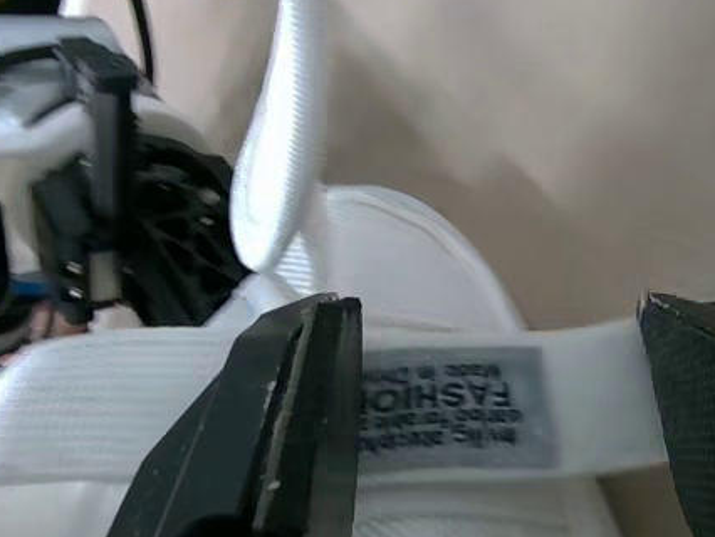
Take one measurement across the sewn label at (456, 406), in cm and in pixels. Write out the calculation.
Physical size ≈ 1.8 cm
Edges: (455, 349), (458, 467)
Apparent size = √((458 − 455)² + (467 − 349)²) = 118 px
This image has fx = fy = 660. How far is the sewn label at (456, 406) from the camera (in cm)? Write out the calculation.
Depth = focal length × physical size ÷ apparent size = 660 × 1.8 ÷ 118 = 10.1 cm
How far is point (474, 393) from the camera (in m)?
0.099
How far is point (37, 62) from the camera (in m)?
0.216
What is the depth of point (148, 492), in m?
0.062
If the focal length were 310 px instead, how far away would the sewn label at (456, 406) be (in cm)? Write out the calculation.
Depth = focal length × physical size ÷ apparent size = 310 × 1.8 ÷ 118 = 4.7 cm
